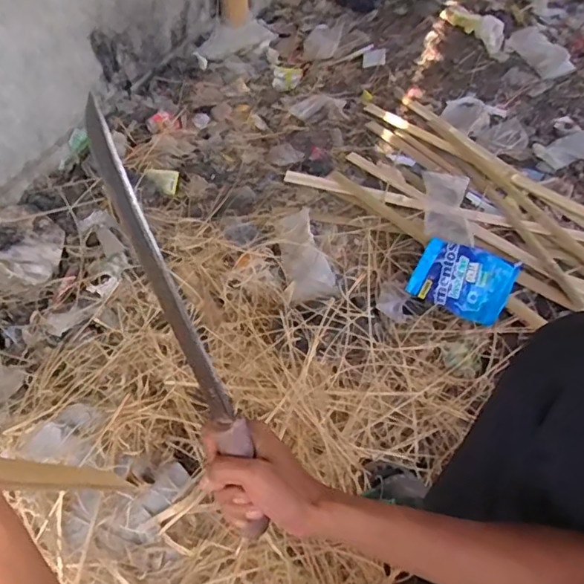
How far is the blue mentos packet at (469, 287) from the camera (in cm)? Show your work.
Endpoints: (418, 261), (508, 298)
Actual size ≈ 20.2 cm
Apparent size = sqrt((508 - 418)^2 + (298 - 261)^2) = 97 px
Focal length ≈ 540 px
Distance from the camera = focal length * actual size / apparent size = 540 * 20.2 / 97 = 112.5 cm
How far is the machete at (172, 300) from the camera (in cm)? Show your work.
Endpoints: (88, 97), (242, 457)
Actual size ≈ 33.3 cm
Apparent size = sqrt((242 - 88)^2 + (457 - 97)^2) = 392 px
Distance from the camera = focal length * actual size / apparent size = 540 * 33.3 / 392 = 45.9 cm
